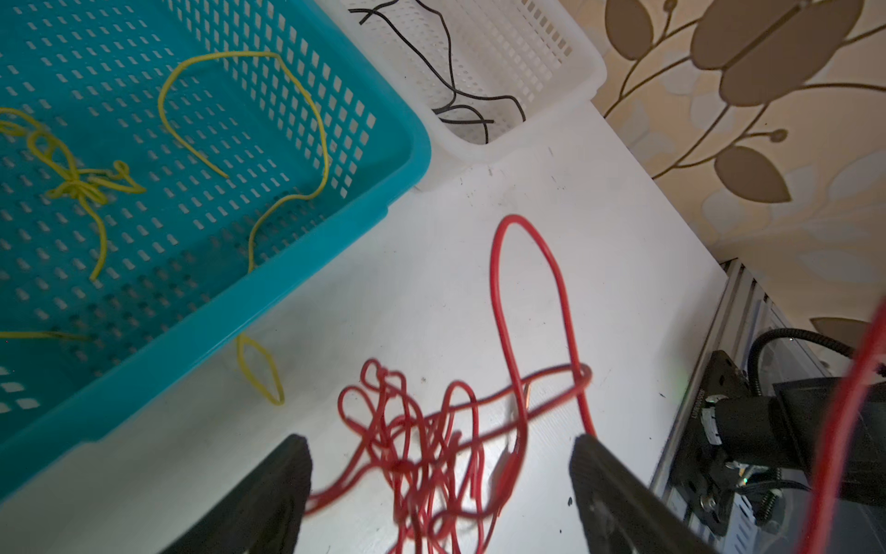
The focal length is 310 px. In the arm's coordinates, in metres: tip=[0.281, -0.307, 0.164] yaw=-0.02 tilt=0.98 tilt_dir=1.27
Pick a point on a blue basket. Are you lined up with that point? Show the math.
Blue basket: at (90, 56)
Going straight down, the gripper lands at: (357, 446)
Offset right in the picture ≈ -0.228 m
Offset up in the picture ≈ 0.246 m
Picture right, in the arm's axes = (cos(yaw), sin(yaw)) = (cos(-0.02), sin(-0.02)) = (1.000, -0.020)
Picture up, in the arm's axes = (-sin(yaw), cos(yaw)) = (0.020, 1.000)
Move = offset right · picture right + offset up · picture up = -0.228 · (1.000, -0.020) + 0.246 · (0.020, 1.000) = (-0.223, 0.251) m
Goal = tip + move = (0.281, -0.307) + (-0.223, 0.251) = (0.058, -0.056) m
Distance to move = √((-0.223)² + 0.251²) = 0.336 m
Lined up (within 0.02 m)? 0.336 ≥ 0.02, so no
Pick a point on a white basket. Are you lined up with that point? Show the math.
White basket: at (524, 52)
Going straight down, the gripper lands at: (357, 446)
Offset right in the picture ≈ 0.136 m
Offset up in the picture ≈ 0.386 m
Picture right, in the arm's axes = (cos(yaw), sin(yaw)) = (cos(-0.02), sin(-0.02)) = (1.000, -0.020)
Picture up, in the arm's axes = (-sin(yaw), cos(yaw)) = (0.020, 1.000)
Move = offset right · picture right + offset up · picture up = 0.136 · (1.000, -0.020) + 0.386 · (0.020, 1.000) = (0.144, 0.383) m
Goal = tip + move = (0.281, -0.307) + (0.144, 0.383) = (0.425, 0.076) m
Distance to move = √(0.144² + 0.383²) = 0.409 m
Lined up (within 0.02 m)? 0.409 ≥ 0.02, so no
